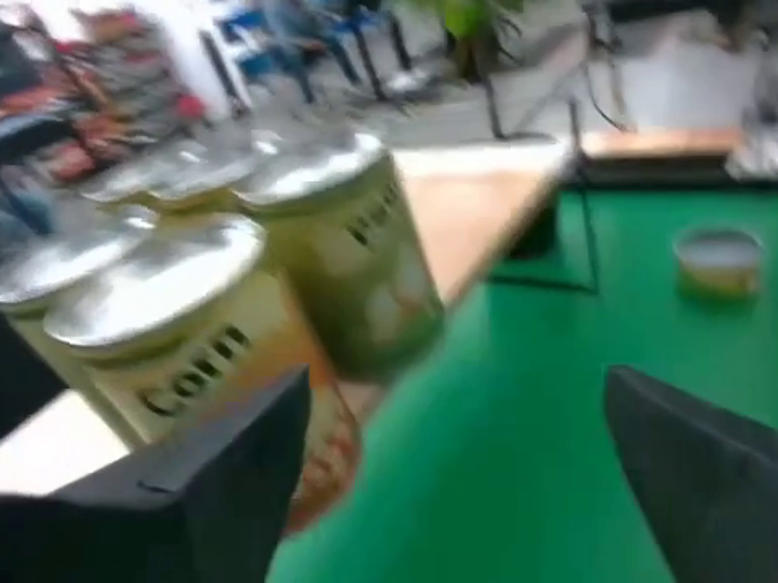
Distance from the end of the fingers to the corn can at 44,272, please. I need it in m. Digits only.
0.180
